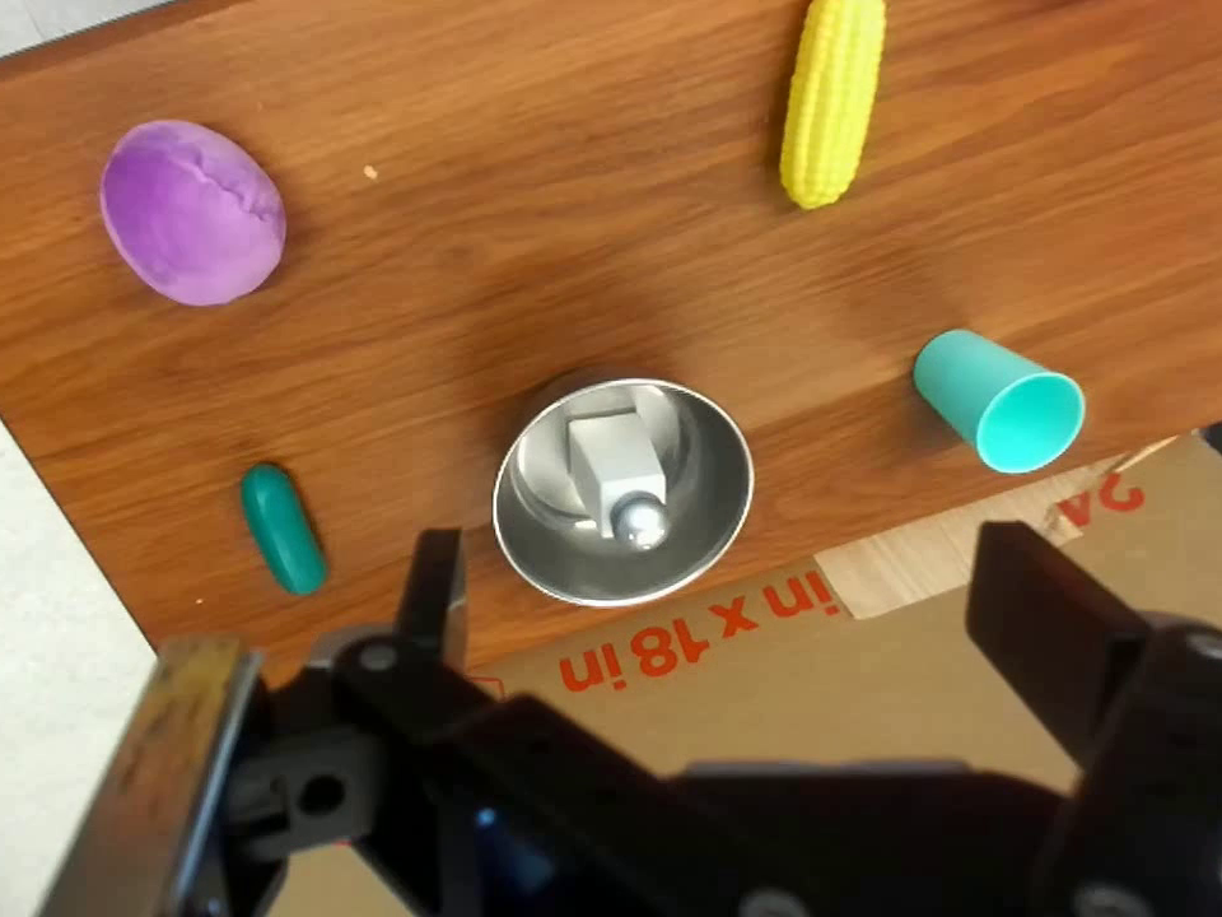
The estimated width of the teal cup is 0.046 m.
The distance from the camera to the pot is 0.464 m.
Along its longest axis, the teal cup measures 0.078 m.
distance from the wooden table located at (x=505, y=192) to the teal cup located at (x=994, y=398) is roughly 0.229 m
